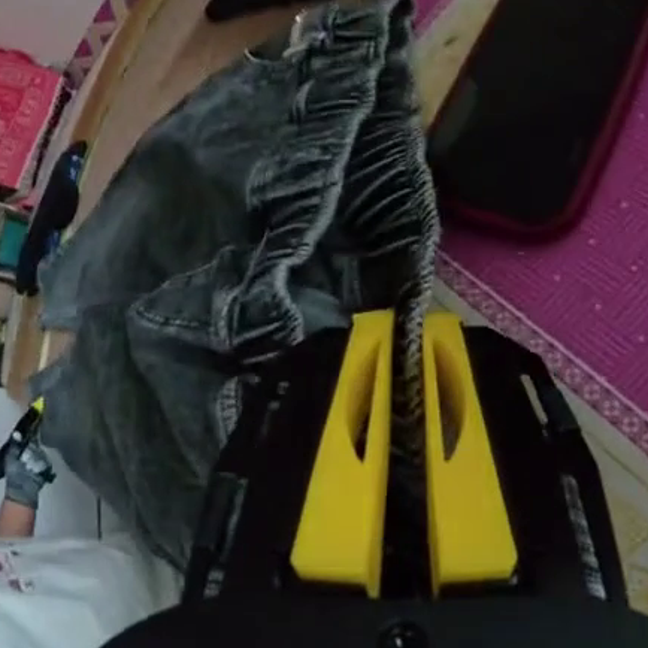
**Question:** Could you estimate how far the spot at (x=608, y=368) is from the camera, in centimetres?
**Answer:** 18.3 cm.

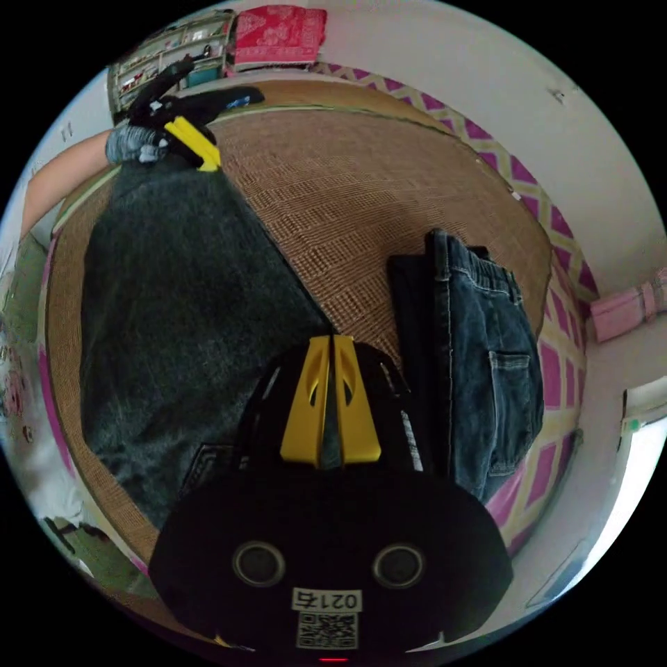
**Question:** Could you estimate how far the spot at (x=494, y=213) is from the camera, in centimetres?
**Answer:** 55.4 cm.

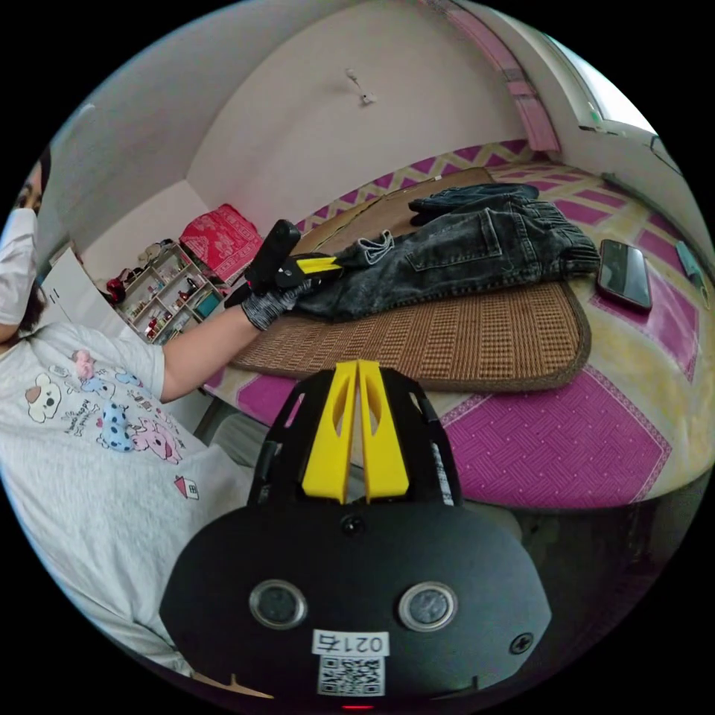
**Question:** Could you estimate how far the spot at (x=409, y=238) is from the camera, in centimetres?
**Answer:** 51.3 cm.

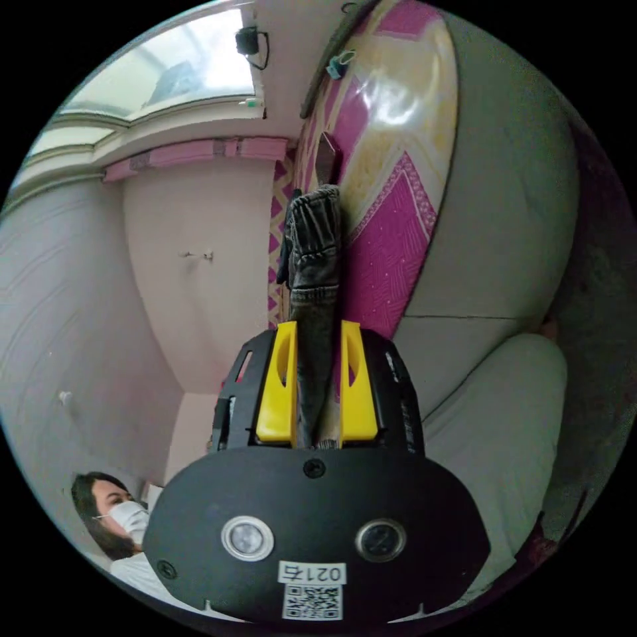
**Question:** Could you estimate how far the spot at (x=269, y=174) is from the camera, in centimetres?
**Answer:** 202.4 cm.

